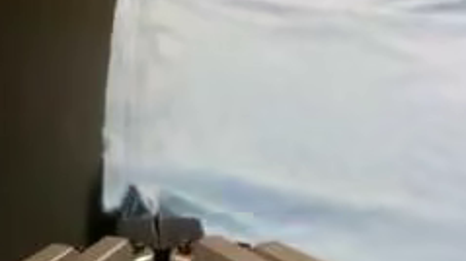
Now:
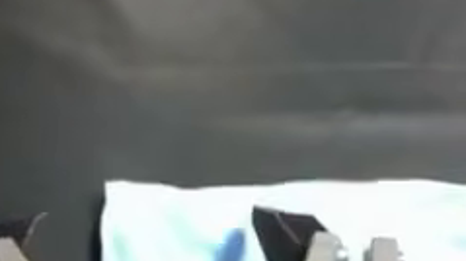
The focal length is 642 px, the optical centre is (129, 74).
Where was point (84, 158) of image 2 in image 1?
out of view
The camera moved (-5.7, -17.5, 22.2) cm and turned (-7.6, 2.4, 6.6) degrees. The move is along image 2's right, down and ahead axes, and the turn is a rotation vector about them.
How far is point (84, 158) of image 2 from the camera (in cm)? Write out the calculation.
Same point in image 1: out of view, so can't triangulate
Depth by eye ≈ 26.3 cm
